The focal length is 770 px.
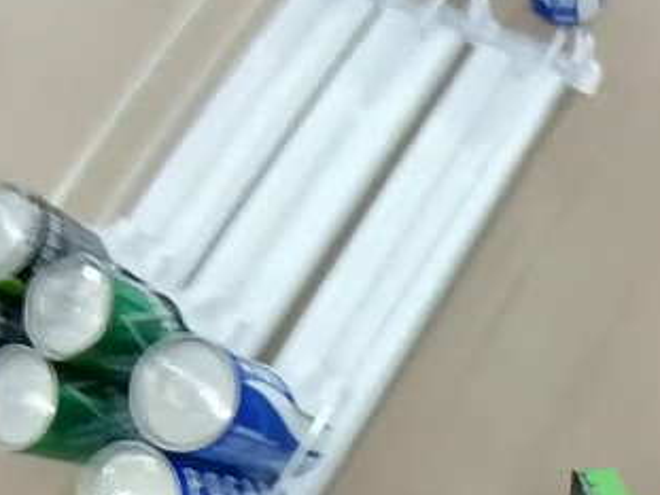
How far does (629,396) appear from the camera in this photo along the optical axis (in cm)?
40.0

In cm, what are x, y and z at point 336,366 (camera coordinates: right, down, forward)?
(0.3, 6.9, 44.8)

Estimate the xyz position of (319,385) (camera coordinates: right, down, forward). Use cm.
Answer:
(-0.7, 8.0, 44.3)

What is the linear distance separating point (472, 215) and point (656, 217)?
11.2 centimetres

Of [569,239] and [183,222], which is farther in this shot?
[183,222]

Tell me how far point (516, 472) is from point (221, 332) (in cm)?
19.6

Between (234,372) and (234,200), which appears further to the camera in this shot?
(234,200)

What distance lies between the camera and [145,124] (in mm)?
564

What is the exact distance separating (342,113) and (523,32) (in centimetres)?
13.4

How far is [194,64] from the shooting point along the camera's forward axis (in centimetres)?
57.0

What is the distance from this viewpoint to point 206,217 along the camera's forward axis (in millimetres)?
511

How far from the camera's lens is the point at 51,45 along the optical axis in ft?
2.072

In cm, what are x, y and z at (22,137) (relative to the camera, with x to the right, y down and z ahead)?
(-25.5, -9.3, 60.3)

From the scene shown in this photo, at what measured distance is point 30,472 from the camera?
49.6 centimetres

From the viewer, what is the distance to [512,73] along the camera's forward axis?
48.4 cm

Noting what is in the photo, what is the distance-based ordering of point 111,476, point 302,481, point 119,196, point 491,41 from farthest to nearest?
point 119,196 → point 491,41 → point 302,481 → point 111,476

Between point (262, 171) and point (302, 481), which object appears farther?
point (262, 171)

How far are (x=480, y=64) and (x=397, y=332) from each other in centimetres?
18.6

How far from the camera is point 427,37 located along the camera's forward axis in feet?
1.678

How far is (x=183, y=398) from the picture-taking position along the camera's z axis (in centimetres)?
32.2

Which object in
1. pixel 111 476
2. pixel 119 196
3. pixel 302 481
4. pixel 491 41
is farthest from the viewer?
pixel 119 196

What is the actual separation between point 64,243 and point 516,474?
27.5cm

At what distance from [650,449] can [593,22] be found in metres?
0.283
